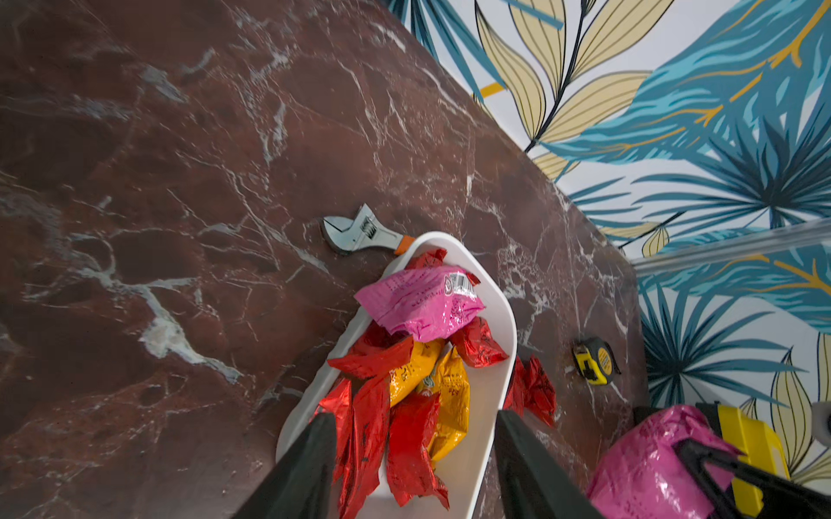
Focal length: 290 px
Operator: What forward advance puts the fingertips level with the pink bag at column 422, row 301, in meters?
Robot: 0.102 m.
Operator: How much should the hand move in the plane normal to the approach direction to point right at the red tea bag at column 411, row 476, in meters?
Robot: Left 0.003 m and down 0.162 m.
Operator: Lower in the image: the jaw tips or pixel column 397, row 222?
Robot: The jaw tips.
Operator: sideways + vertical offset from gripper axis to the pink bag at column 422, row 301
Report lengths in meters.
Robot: Right 0.006 m and down 0.026 m.
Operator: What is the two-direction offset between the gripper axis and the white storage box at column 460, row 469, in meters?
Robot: Right 0.041 m and down 0.185 m.
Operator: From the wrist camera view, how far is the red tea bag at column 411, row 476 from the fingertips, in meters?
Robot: 0.177 m.
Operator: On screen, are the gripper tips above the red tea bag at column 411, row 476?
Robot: Yes.
